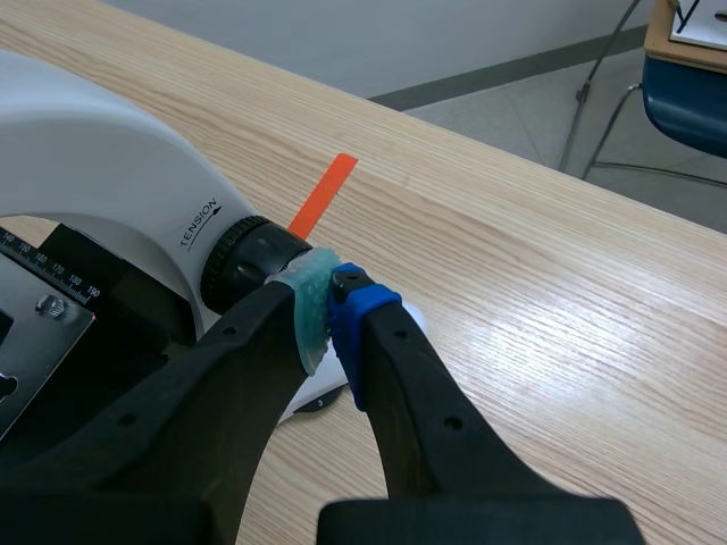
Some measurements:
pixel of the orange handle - Not visible.
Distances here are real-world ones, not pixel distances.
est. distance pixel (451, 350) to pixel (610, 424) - 121 mm.
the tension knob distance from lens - 205 mm.
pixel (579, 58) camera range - 1374 mm.
